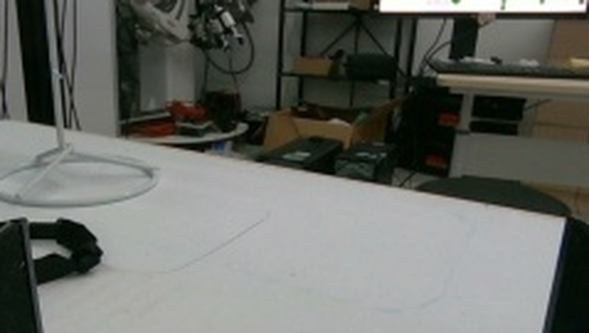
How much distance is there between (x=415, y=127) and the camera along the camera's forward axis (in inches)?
112.07

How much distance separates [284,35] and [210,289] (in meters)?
3.238

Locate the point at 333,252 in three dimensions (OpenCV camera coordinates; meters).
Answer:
(0.023, 0.053, 0.329)

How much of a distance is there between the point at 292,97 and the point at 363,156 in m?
1.796

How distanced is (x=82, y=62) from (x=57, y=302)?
1.950 m

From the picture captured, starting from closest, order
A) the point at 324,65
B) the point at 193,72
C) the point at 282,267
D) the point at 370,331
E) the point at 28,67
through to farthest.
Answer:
the point at 370,331, the point at 282,267, the point at 28,67, the point at 324,65, the point at 193,72

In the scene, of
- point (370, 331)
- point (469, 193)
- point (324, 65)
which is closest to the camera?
point (370, 331)

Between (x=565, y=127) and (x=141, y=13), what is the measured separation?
6.706ft

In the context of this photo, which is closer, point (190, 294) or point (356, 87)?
point (190, 294)

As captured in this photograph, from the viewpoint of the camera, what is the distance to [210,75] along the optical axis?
363.4 centimetres

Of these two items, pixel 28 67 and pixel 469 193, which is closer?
pixel 469 193

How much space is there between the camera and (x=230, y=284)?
28.0 centimetres

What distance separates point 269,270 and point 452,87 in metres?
1.204

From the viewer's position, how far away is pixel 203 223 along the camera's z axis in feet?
1.196

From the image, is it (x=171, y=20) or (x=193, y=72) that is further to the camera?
(x=193, y=72)

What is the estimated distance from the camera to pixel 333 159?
1869mm

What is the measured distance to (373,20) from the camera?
327.4 centimetres

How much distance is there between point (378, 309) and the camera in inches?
10.43

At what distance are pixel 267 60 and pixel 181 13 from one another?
28.59 inches

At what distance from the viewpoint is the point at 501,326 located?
0.259 m

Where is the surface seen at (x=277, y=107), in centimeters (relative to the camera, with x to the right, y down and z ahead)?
(-12.0, -37.2, 347.9)

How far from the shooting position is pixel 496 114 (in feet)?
8.442

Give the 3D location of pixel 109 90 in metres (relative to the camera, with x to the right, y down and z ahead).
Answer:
(-0.762, -0.314, 2.169)
